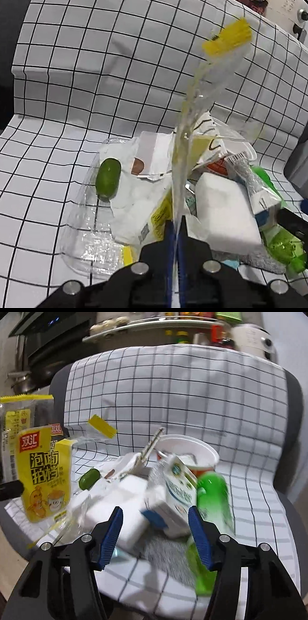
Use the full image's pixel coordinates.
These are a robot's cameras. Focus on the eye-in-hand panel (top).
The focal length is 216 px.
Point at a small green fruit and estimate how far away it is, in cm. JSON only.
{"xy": [108, 178], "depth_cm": 27.1}
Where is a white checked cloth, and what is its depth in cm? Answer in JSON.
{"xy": [41, 162], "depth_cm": 29.6}
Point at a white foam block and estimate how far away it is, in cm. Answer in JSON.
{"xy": [226, 214], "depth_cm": 23.3}
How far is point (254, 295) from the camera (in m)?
0.064
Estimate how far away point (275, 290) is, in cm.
6.1
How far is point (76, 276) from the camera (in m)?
0.187
